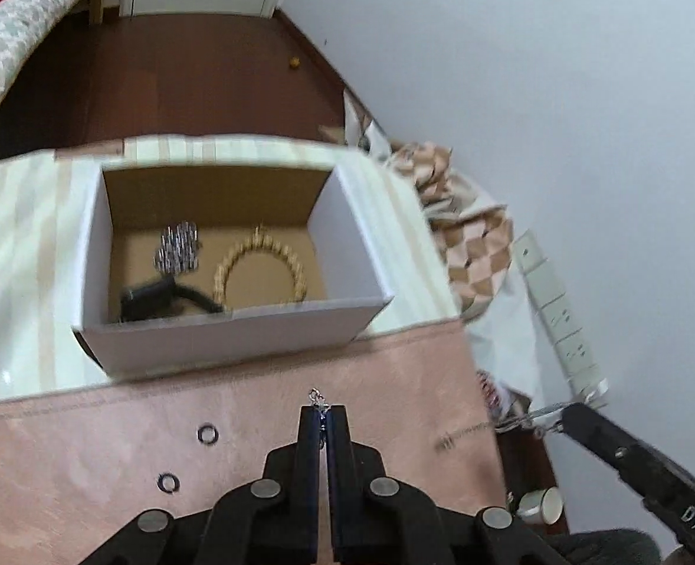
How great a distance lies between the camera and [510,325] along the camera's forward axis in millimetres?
753

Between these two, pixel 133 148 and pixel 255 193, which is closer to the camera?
pixel 255 193

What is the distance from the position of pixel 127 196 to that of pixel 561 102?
2.748 feet

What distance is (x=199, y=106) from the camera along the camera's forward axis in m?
1.067

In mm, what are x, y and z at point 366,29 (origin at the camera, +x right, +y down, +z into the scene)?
(94, -994, 1164)

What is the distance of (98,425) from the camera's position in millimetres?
172

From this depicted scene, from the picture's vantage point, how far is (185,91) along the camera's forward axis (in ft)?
3.570

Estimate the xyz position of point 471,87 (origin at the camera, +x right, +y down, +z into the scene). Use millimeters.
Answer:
(344, -537, 847)

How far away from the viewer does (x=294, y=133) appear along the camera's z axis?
45.74 inches

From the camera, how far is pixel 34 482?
0.131 metres

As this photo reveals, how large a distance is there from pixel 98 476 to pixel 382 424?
199mm

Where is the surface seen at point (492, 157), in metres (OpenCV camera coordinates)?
(0.376, -0.326, 0.845)

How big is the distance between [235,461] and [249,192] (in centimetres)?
19.2

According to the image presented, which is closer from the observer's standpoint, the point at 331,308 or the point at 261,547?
the point at 261,547

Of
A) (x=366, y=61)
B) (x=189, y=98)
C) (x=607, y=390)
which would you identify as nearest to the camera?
(x=607, y=390)

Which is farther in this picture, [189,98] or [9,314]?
[189,98]

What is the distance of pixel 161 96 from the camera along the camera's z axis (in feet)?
3.388

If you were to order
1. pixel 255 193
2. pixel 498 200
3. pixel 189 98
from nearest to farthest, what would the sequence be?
pixel 255 193 → pixel 498 200 → pixel 189 98

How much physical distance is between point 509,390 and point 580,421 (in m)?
0.562

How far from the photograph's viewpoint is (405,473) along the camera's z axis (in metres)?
0.236

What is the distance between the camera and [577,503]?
664 millimetres

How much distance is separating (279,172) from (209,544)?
24.5cm

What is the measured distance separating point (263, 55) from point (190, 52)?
0.341m
